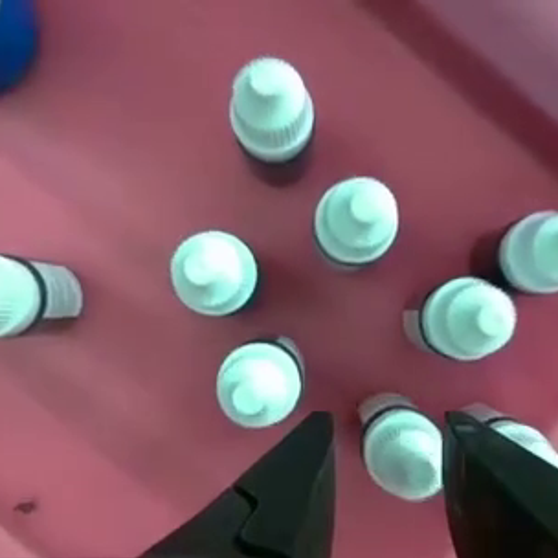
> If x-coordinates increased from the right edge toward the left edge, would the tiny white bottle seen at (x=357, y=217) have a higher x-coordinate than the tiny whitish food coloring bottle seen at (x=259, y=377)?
no
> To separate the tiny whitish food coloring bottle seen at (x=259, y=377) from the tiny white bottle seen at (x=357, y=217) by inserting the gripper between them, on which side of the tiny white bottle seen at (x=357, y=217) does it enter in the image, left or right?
left
